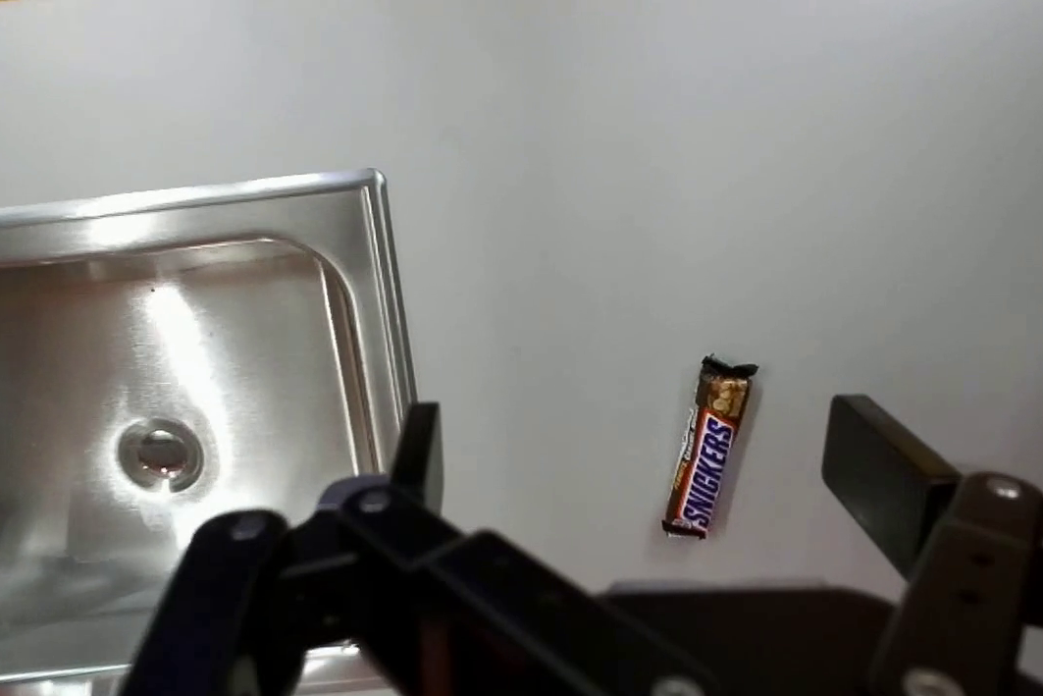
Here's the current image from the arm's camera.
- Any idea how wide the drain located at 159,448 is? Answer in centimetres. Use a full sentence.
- The span of the drain located at 159,448 from edge to edge is 6.7 centimetres.
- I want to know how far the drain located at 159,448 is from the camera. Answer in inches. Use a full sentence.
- The drain located at 159,448 is at a depth of 23.3 inches.
